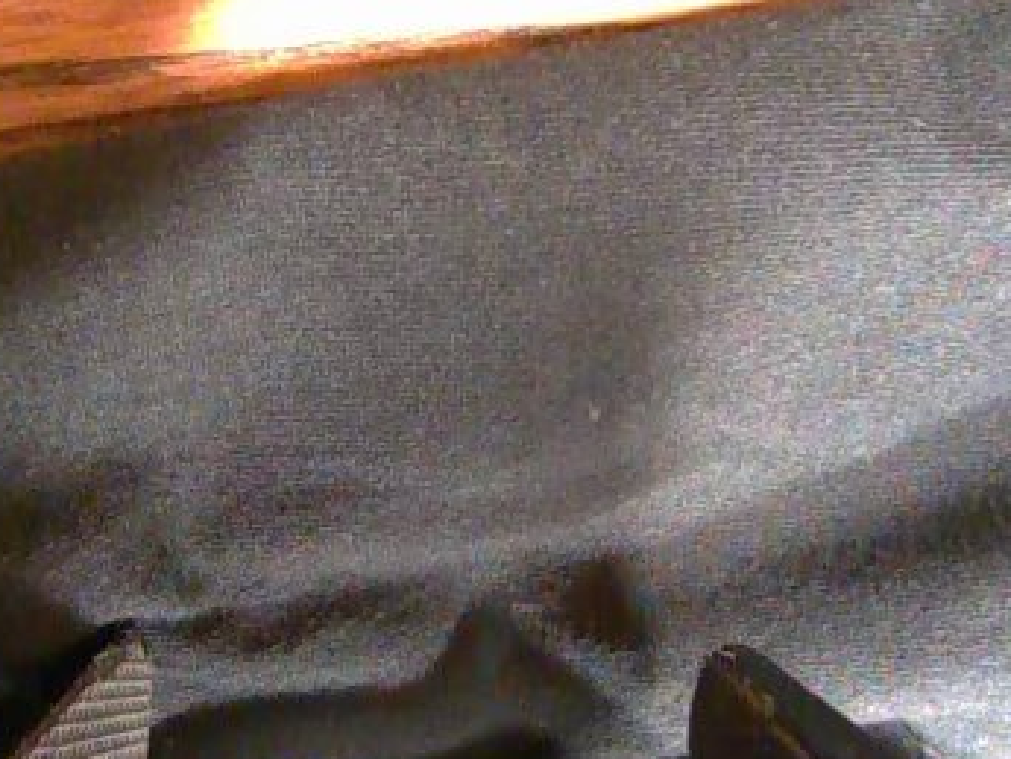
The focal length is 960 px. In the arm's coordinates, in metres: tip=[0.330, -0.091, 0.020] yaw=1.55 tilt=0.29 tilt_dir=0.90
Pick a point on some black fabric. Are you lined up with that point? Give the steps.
Black fabric: at (786, 326)
Going straight down, the gripper lands at: (387, 554)
Offset right in the image ~ 0.047 m
Offset up in the image ~ 0.023 m
Image right, in the arm's axes = (cos(yaw), sin(yaw)) = (cos(1.55), sin(1.55)) = (0.021, 1.000)
Image up, in the arm's axes = (-sin(yaw), cos(yaw)) = (-1.000, 0.021)
Move = offset right * image right + offset up * image up = 0.047 * (0.021, 1.000) + 0.023 * (-1.000, 0.021) = (-0.022, 0.047) m
New position = tip + move = (0.330, -0.091) + (-0.022, 0.047) = (0.308, -0.044) m
Distance to move = sqrt((-0.022)**2 + 0.047**2) = 0.052 m
Lined up (within 0.02 m)? 0.052 >= 0.02, so no
